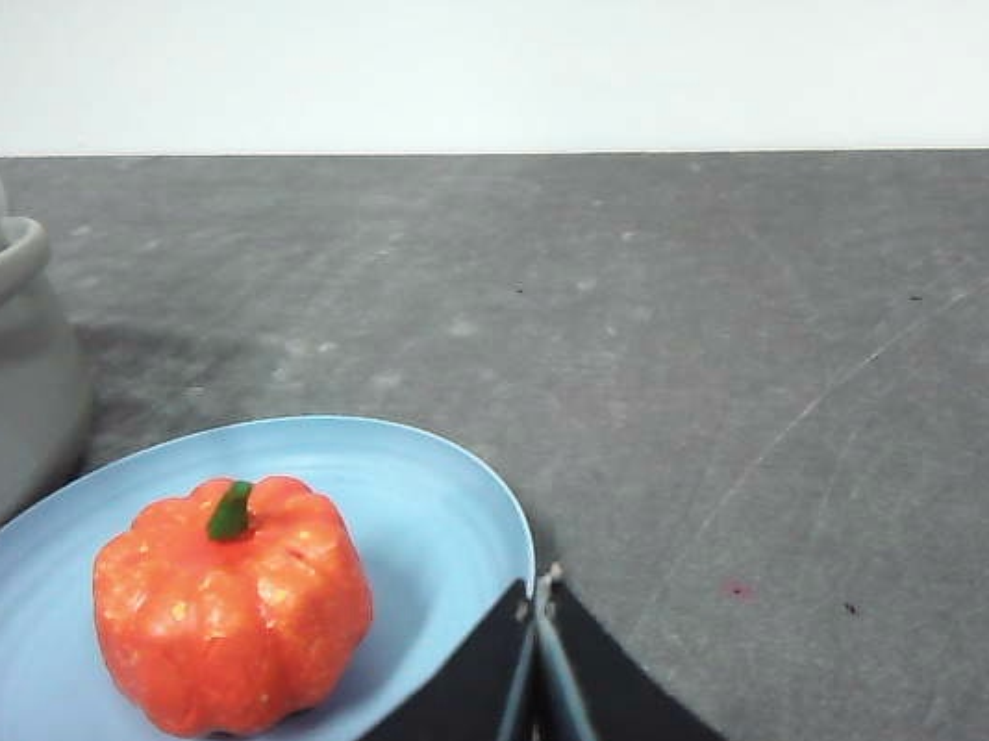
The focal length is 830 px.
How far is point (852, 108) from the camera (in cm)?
68.5
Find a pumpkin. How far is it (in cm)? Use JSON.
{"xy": [232, 602], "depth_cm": 22.8}
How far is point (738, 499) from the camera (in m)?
0.335
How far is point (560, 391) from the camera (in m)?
0.412
